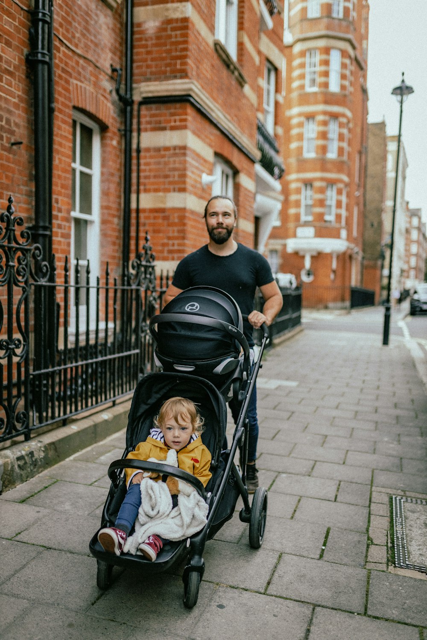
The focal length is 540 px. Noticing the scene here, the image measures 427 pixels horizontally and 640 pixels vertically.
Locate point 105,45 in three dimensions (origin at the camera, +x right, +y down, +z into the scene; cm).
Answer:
(-138, -350, 693)

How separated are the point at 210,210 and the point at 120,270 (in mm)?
4079

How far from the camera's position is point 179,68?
745 cm

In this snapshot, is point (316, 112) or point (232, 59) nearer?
point (232, 59)

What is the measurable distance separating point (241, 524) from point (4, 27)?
15.6 feet

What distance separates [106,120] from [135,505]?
18.5ft

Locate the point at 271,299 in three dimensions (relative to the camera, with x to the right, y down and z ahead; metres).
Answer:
(0.42, -0.15, 3.97)

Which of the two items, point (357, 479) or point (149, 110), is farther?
point (149, 110)

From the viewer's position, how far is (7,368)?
403 cm

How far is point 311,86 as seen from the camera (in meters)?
30.2

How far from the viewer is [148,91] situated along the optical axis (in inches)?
294

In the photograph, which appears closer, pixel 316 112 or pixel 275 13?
pixel 275 13

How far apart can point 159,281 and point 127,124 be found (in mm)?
2169

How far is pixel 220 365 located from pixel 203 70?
631 cm

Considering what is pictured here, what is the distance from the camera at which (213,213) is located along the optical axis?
3.68m

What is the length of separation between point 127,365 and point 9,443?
1974 mm

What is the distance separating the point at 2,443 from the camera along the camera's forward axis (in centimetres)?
424

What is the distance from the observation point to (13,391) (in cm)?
519

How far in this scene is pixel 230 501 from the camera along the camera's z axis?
3041 millimetres

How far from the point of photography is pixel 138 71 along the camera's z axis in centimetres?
761

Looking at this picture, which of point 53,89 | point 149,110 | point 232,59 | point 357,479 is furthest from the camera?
point 232,59

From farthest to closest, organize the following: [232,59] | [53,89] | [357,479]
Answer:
[232,59] → [53,89] → [357,479]

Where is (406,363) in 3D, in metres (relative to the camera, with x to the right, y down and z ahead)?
(3.89, 0.88, 10.96)
